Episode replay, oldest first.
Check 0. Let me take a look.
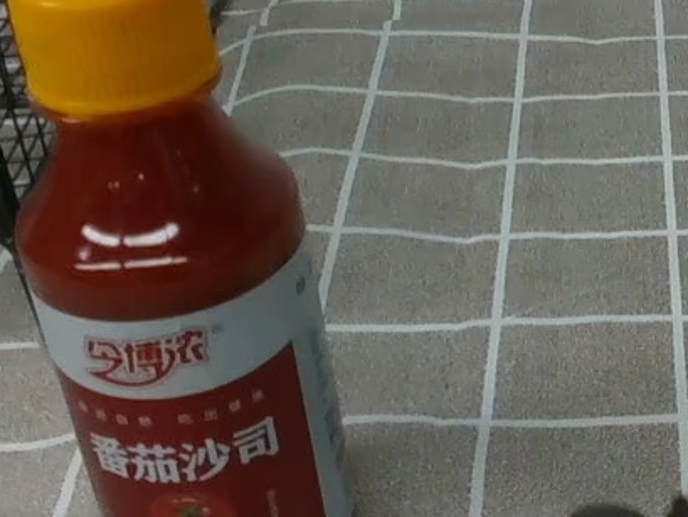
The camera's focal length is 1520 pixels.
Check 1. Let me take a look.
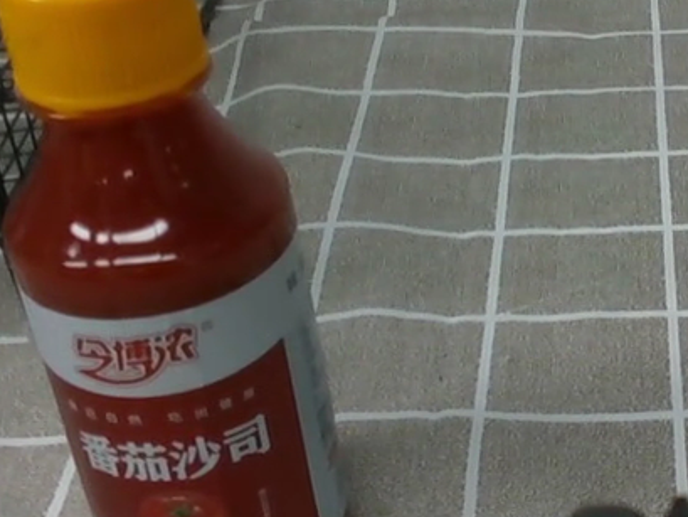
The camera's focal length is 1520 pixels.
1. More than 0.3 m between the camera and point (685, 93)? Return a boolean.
true
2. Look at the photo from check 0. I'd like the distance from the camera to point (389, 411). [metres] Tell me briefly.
In camera coordinates, point (389, 411) has a depth of 0.391 m.
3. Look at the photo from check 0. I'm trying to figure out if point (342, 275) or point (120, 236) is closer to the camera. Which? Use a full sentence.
Of point (120, 236) and point (342, 275), the one nearer the lens is point (120, 236).
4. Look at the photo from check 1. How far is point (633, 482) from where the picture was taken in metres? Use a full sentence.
Relative to the camera, point (633, 482) sits at a depth of 0.355 m.
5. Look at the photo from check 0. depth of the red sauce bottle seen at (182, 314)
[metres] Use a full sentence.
By my estimate, the red sauce bottle seen at (182, 314) is 0.287 m from the camera.
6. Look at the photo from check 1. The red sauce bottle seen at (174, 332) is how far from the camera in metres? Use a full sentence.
From where the picture was taken, the red sauce bottle seen at (174, 332) is about 0.288 m away.
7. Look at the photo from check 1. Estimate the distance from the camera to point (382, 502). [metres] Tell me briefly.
Point (382, 502) has a depth from the camera of 0.362 m.
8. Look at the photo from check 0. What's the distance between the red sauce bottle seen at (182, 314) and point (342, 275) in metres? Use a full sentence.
Going straight from the red sauce bottle seen at (182, 314) to point (342, 275) covers 0.156 m.
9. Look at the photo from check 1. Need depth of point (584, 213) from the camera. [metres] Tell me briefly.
Looking through the camera, point (584, 213) is about 0.446 m away.
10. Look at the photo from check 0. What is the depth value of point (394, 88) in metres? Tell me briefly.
Along the camera's viewing axis, point (394, 88) is 0.525 m out.
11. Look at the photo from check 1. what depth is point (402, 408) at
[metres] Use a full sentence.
Relative to the camera, point (402, 408) sits at a depth of 0.388 m.
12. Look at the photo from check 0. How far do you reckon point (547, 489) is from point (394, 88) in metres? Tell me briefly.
The straight-line distance between point (547, 489) and point (394, 88) is 0.202 m.
